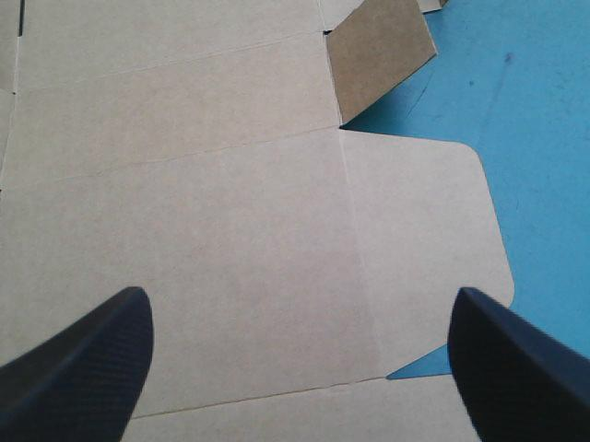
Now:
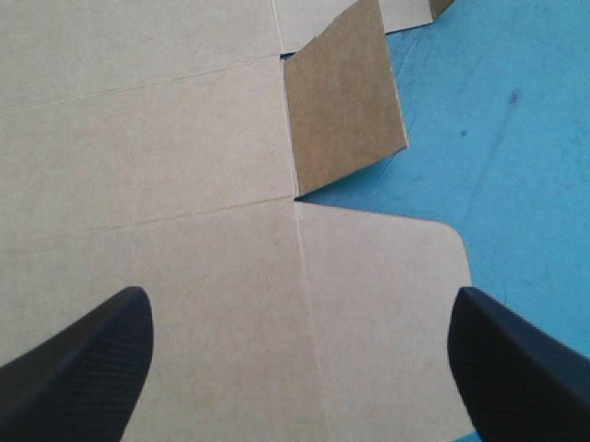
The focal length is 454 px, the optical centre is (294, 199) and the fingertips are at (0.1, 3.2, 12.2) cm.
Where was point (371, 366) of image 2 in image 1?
[408, 260]
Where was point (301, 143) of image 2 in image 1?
[344, 85]
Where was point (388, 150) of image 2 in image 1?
[421, 61]
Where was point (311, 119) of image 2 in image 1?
[352, 65]
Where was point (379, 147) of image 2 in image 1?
[413, 62]
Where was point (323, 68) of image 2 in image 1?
[361, 27]
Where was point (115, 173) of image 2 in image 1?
[188, 116]
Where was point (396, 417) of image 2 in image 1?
[432, 304]
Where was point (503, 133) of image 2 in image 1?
[502, 83]
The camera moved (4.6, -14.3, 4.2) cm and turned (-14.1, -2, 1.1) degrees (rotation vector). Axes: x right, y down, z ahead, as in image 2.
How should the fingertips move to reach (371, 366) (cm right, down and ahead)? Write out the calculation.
In image 1: (408, 260)
Lens distortion: small
Without the rotation = (408, 260) rotated by (14.1, 2, -1.1) degrees = (425, 145)
Shift in y = 145 - 366 = -221 px
Pixels from centre = 145 - 199 = -54 px
Depth = (focal length × move down - pixels from centre × move ahead) / shift = (454 × (-14.3) - (-54) × 4.2) / (-221) = (-6492.2 - (-226.8)) / (-221) = -6265.4 / (-221) = 28.4 cm
Right of the camera = (x - centre x) × depth / focal length = (371 - 294) × 28.4 / 454 = 4.8 cm
Down from the camera = (y - centre y) × depth / focal length = (366 - 199) × 28.4 / 454 = 10.4 cm
From the fingertips = (right, down, depth) - fingertips = (4.8, 10.4, 28.4) - (0.1, 3.2, 12.2) = (4.7, 7.2, 16.2) cm
Would closing now pinch that exact spot? no
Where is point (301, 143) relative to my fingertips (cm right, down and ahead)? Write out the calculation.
In image 1: (344, 85)
Lens distortion: small
Without the rotation = (344, 85) rotated by (14.1, 2, -1.1) degrees = (362, -47)
Shift in y = -47 - 143 = -190 px
Pixels from centre = -47 - 199 = -246 px
Depth = (focal length × move down - pixels from centre × move ahead) / shift = (454 × (-14.3) - (-246) × 4.2) / (-190) = (-6492.2 - (-1033.2)) / (-190) = -5459 / (-190) = 28.7 cm
Right of the camera = (x - centre x) × depth / focal length = (301 - 294) × 28.7 / 454 = 0.4 cm
Down from the camera = (y - centre y) × depth / focal length = (143 - 199) × 28.7 / 454 = -3.5 cm
From the fingertips = (right, down, depth) - fingertips = (0.4, -3.5, 28.7) - (0.1, 3.2, 12.2) = (0.3, -6.7, 16.5) cm
Would closing now pinch that exact spot? no
